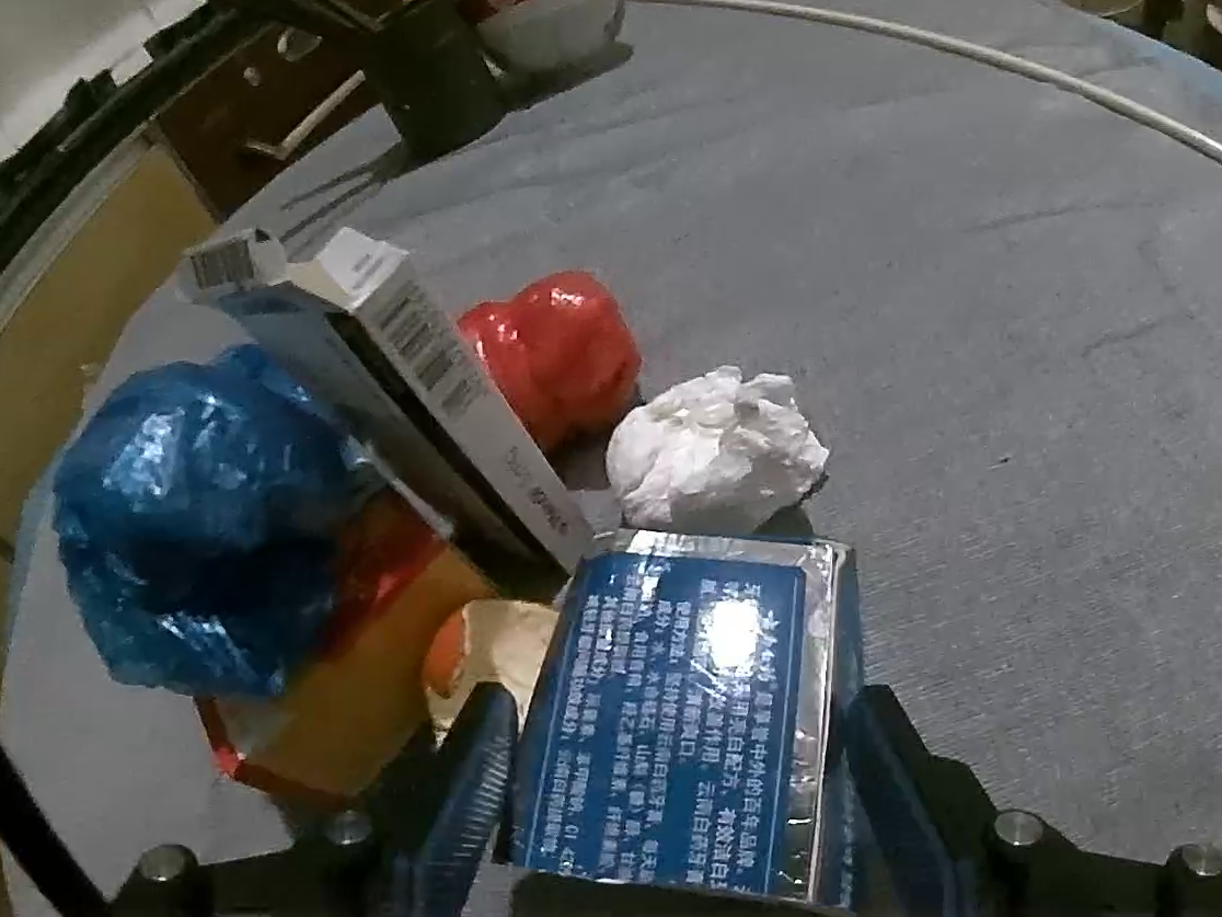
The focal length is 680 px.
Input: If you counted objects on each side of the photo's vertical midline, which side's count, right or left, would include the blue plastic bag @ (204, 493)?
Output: Left.
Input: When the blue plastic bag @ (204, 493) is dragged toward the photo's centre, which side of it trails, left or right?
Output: Left.
